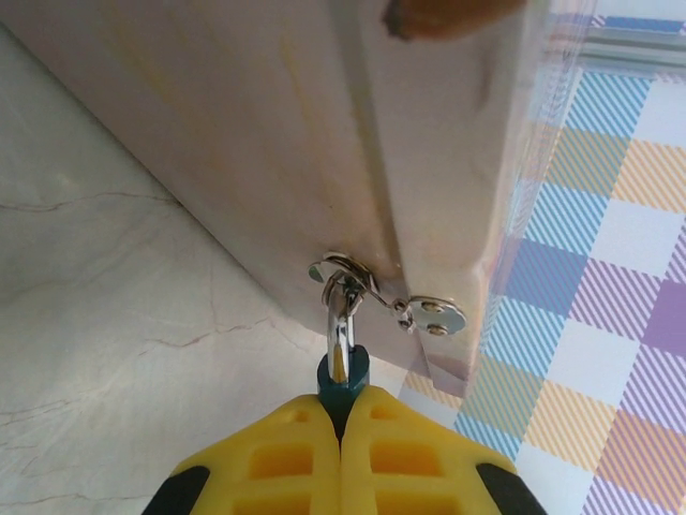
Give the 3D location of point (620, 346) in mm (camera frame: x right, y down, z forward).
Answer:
(367, 113, 540)

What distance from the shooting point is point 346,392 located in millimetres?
85

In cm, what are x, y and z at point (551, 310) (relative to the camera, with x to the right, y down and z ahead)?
(29.6, 7.1, 57.6)

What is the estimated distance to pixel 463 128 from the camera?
0.161 feet

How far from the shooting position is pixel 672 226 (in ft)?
1.783

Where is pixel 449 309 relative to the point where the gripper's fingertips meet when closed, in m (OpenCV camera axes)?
(0.024, -0.024, 0.002)

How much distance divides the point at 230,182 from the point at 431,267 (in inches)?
1.87

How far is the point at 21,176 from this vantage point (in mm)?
86

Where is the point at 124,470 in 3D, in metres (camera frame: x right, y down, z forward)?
(-0.072, 0.072, 0.142)

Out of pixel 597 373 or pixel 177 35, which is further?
pixel 597 373

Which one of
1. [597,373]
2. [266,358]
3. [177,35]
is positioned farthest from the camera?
[597,373]

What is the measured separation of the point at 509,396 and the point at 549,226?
0.245 metres

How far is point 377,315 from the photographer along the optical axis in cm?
14.1

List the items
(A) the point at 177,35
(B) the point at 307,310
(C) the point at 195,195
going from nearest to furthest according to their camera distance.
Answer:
(A) the point at 177,35 → (C) the point at 195,195 → (B) the point at 307,310

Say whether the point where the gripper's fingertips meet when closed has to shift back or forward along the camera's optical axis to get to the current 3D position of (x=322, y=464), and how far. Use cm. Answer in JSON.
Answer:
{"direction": "back", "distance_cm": 3.0}

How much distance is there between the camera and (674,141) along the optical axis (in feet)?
1.836

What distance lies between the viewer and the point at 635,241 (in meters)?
0.556

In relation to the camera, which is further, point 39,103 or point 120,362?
point 120,362

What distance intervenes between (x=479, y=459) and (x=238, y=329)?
128mm

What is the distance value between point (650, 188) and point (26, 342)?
2.254 ft

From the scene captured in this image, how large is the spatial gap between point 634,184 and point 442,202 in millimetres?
645

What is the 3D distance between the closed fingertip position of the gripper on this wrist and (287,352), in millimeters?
135

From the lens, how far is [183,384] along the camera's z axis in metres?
0.155

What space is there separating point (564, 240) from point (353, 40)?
629 mm

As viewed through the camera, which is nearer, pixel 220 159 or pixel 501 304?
pixel 220 159

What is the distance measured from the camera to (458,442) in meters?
0.069

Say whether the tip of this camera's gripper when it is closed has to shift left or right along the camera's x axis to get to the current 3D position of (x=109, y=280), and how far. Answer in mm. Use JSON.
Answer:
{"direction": "left", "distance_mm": 62}
